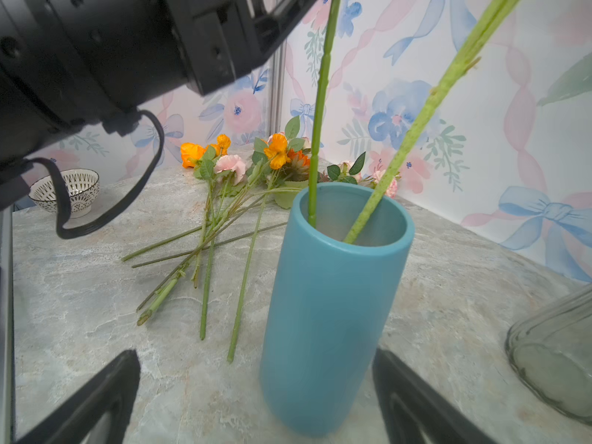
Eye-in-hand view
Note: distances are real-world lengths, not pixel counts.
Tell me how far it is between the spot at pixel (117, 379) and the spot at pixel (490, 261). It's about 56.3 centimetres.
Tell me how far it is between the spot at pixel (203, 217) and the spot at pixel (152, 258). It's about 12.3 centimetres.
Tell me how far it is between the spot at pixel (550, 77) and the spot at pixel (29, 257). It's about 85.3 centimetres.
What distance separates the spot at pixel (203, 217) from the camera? It's about 46.9 centimetres away.
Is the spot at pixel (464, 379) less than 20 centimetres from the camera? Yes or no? No.
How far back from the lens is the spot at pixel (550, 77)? Around 44.2 centimetres.
